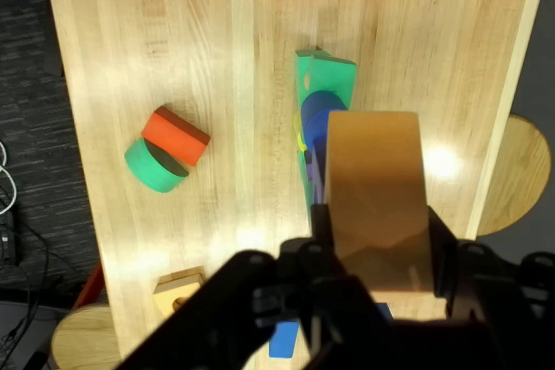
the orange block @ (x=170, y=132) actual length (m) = 0.075
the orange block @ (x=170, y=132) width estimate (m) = 0.047
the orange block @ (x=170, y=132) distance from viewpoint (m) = 0.480
